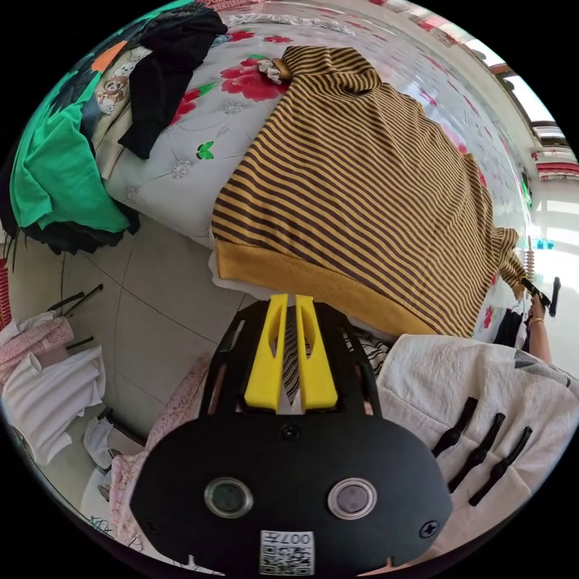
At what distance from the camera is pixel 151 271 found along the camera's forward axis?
0.90 metres

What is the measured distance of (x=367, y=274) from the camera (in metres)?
0.24

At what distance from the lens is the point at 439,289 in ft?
0.87

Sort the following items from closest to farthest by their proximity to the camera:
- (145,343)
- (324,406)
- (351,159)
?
1. (324,406)
2. (351,159)
3. (145,343)

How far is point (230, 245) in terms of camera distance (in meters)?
0.21

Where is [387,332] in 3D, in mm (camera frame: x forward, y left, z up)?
(270, -172, -73)

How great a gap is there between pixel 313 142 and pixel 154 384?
4.783 feet

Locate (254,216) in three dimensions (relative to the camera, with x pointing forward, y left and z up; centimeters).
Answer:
(21.0, 4.4, 9.3)

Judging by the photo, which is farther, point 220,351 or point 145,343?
point 145,343

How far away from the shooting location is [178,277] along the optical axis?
0.94 m

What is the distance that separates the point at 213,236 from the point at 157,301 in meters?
1.01

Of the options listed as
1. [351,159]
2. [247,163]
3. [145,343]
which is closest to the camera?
[247,163]

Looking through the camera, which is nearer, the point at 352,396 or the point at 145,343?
the point at 352,396

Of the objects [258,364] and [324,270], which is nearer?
[258,364]

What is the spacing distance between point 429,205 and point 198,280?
1.09 meters

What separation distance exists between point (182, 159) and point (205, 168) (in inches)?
1.86

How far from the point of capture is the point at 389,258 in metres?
0.24

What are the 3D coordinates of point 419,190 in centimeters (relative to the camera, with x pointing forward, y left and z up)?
(23.5, -23.7, 18.5)

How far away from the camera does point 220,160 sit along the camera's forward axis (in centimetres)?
19.7

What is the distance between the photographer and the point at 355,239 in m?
0.23

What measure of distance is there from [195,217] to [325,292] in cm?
21.2

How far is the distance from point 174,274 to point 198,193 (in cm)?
93.0

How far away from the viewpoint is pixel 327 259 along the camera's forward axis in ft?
0.75
